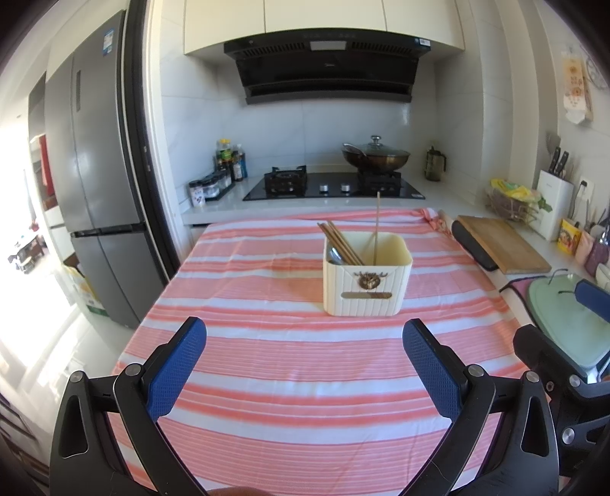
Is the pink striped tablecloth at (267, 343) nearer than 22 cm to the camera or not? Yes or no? No
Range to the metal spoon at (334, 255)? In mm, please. Roughly 482 mm.
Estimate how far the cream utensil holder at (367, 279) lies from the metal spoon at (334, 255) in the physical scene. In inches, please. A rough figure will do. It's about 4 in.
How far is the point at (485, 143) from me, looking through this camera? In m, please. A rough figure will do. Approximately 0.68 m.
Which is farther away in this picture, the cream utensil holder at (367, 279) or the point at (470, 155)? The point at (470, 155) is the farther one.
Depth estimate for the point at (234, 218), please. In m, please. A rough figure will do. Approximately 0.86 m.
